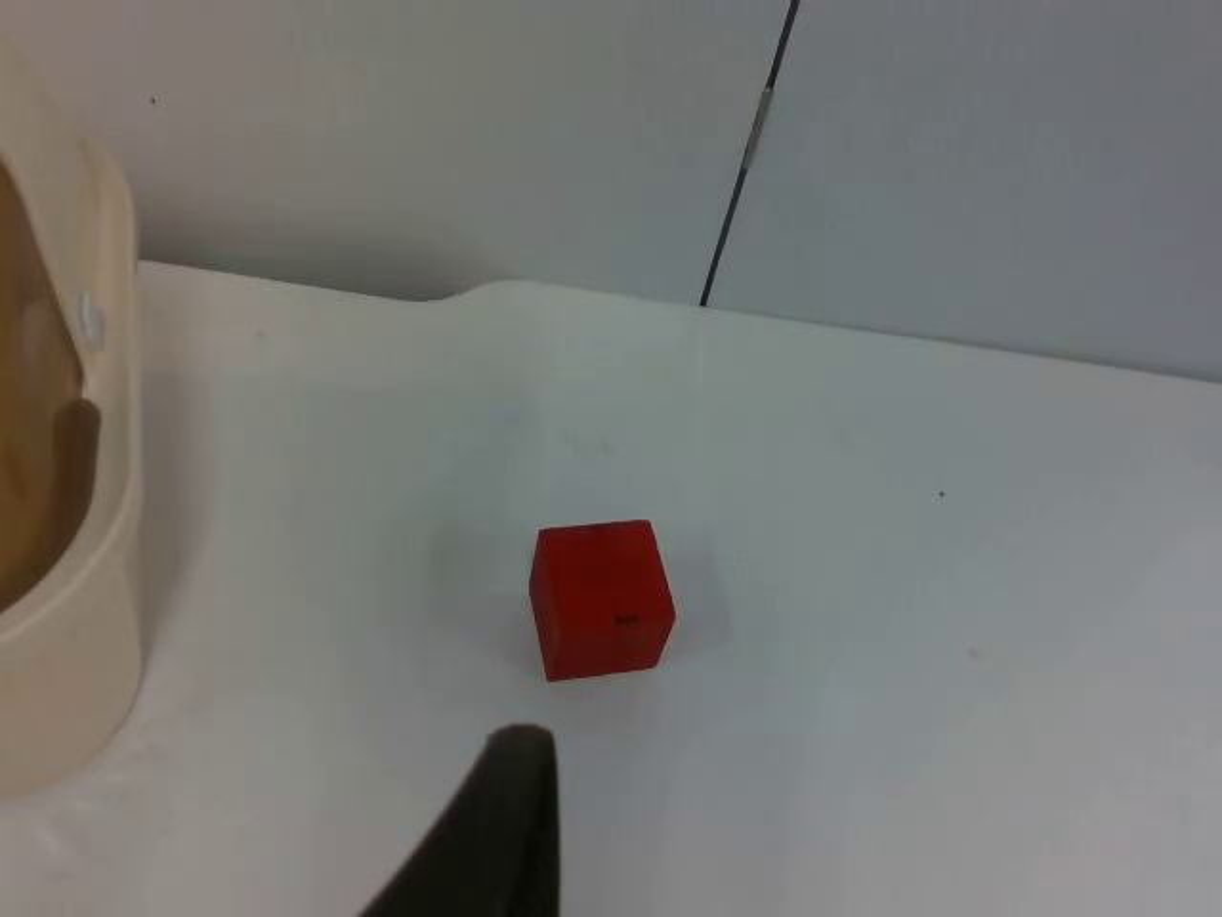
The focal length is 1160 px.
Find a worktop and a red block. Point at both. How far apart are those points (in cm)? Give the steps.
Worktop: pixel (917, 652), depth ≈ 54.4 cm
Red block: pixel (602, 598), depth ≈ 47.7 cm
Difference across the image ≈ 15.0 cm
Depth difference = 54.4 - 47.7 = 6.7 cm
Straight-line distance = √(difference across the image² + depth difference²) = √(15.0² + 6.7²) = 16.4 cm
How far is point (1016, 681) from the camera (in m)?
0.54
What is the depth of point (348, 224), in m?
0.62
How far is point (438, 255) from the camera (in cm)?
63.8
